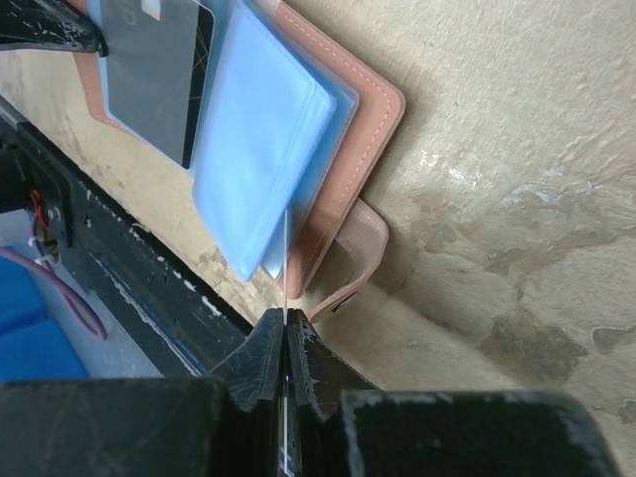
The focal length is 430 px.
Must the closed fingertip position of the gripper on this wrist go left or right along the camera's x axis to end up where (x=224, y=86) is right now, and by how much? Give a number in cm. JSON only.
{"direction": "left", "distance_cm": 2.5}

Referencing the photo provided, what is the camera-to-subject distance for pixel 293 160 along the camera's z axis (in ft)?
0.47

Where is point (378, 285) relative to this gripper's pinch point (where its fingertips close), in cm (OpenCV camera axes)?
(3.4, -1.0, 1.9)

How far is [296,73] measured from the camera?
13.5 cm

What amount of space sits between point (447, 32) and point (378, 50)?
0.076ft

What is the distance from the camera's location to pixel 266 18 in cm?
14.8

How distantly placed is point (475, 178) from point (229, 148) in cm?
9.3

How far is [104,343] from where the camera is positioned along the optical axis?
1.391 feet

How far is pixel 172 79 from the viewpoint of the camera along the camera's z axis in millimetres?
177

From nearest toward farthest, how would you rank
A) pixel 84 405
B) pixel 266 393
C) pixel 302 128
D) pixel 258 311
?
pixel 84 405 < pixel 266 393 < pixel 302 128 < pixel 258 311

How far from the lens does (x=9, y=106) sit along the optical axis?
0.44 m

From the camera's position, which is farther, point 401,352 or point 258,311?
point 258,311

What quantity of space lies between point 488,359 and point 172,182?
190 mm

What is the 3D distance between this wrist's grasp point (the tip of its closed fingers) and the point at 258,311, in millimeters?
84

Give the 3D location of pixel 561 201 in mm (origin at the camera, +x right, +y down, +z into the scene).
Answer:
(63, -10, 115)

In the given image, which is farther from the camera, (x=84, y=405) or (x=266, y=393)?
(x=266, y=393)

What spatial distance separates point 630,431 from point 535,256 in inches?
2.11

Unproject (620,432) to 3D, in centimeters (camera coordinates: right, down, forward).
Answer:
(8.4, 5.4, 12.3)

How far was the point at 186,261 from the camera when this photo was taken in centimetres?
26.7

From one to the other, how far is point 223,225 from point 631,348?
147 mm

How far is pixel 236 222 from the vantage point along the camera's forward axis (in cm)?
17.9

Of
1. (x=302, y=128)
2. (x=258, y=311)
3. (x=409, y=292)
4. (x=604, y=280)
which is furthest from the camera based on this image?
(x=258, y=311)

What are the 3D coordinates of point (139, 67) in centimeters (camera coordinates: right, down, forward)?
(-7.8, -7.5, 18.4)

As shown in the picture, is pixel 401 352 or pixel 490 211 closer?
pixel 490 211

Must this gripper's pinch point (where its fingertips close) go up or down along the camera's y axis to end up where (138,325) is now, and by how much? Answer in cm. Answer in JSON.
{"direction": "down", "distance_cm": 4.2}

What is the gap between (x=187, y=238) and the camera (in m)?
0.26

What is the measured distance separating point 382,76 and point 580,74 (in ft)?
0.18
